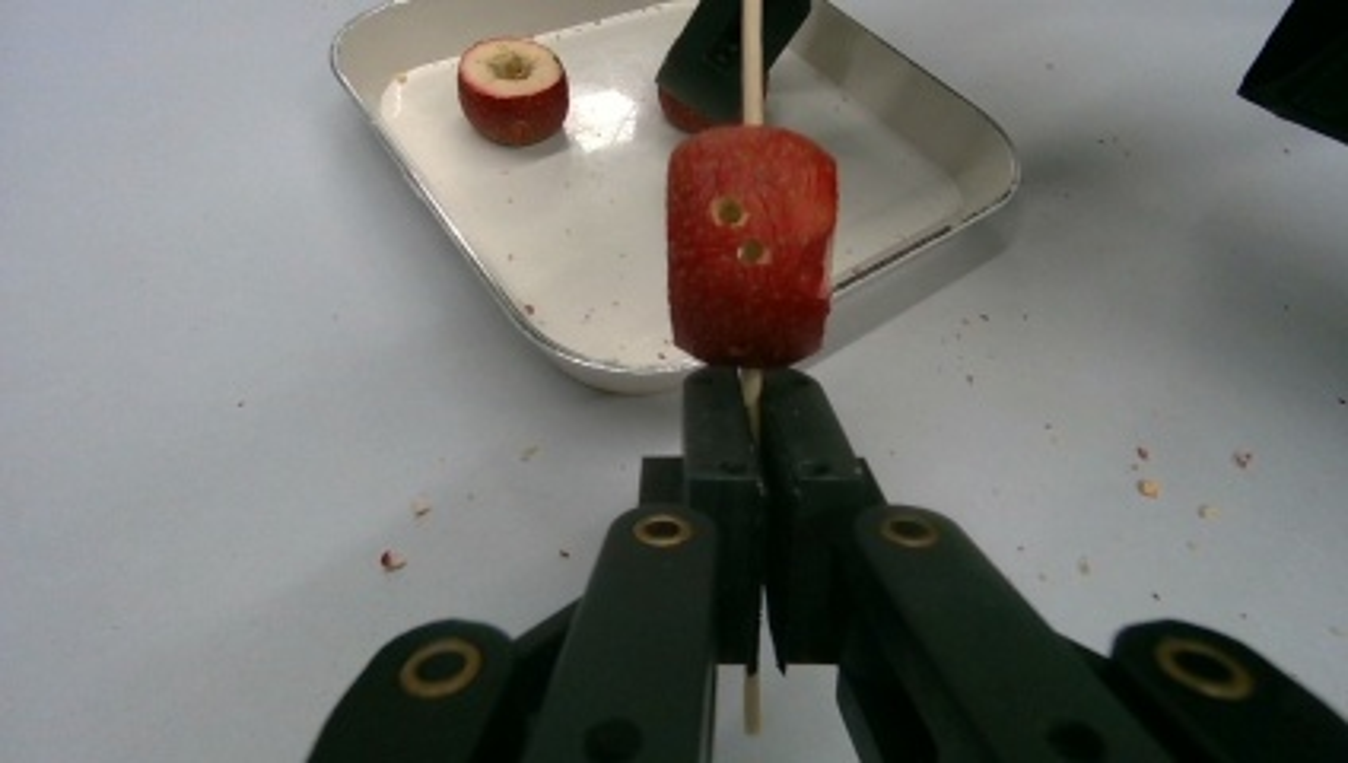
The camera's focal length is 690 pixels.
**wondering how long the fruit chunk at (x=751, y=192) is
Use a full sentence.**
The estimated length of the fruit chunk at (x=751, y=192) is 0.03 meters.

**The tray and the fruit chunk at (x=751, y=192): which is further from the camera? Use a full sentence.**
Between the fruit chunk at (x=751, y=192) and the tray, the one that lies farther from the camera is the tray.

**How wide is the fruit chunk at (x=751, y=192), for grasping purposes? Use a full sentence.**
The fruit chunk at (x=751, y=192) is roughly 0.02 meters across.

